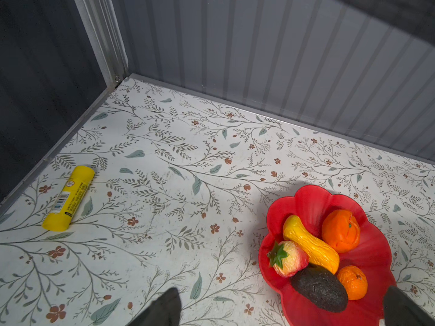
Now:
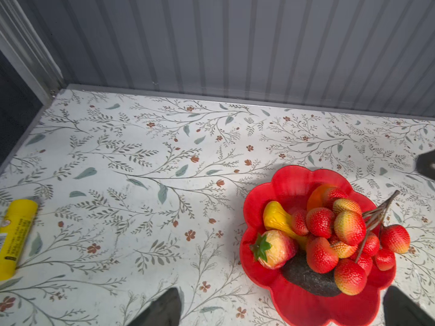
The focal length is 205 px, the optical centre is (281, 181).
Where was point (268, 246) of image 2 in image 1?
[285, 255]
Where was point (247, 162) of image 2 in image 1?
[273, 173]
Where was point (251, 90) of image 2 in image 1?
[286, 108]
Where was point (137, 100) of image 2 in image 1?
[187, 98]
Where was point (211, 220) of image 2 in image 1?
[234, 219]
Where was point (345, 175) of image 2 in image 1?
[360, 204]
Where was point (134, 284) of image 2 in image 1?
[162, 260]
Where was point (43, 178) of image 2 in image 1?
[101, 151]
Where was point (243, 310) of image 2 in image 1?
[251, 307]
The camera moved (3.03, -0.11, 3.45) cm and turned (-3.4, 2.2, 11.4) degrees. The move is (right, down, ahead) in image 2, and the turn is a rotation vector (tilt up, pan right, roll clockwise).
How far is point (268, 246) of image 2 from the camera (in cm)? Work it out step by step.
Same point in image 1: (285, 255)
Lens distortion: small, but non-square pixels can throw off triangulation
Estimated depth ~ 28.6 cm
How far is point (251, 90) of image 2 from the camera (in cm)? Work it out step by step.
Same point in image 1: (286, 108)
Lens distortion: small, but non-square pixels can throw off triangulation
Estimated depth ~ 56.5 cm
